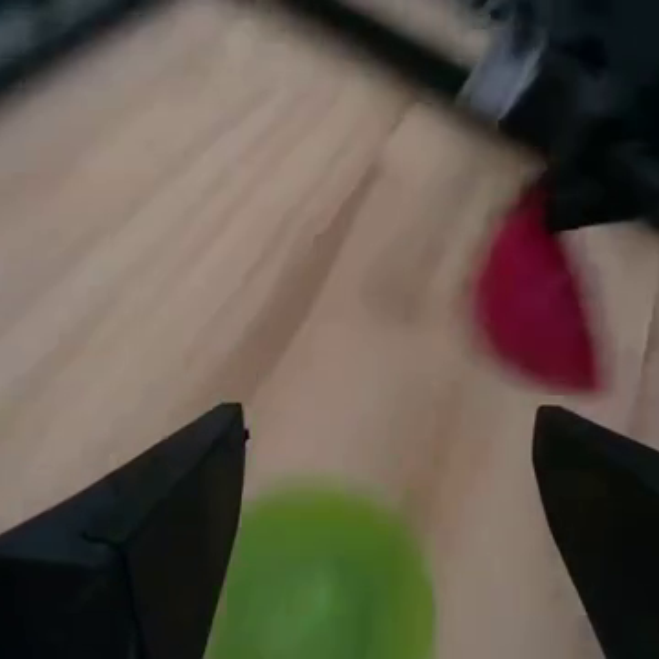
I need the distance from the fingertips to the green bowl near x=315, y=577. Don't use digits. two hundred thirty-eight millimetres
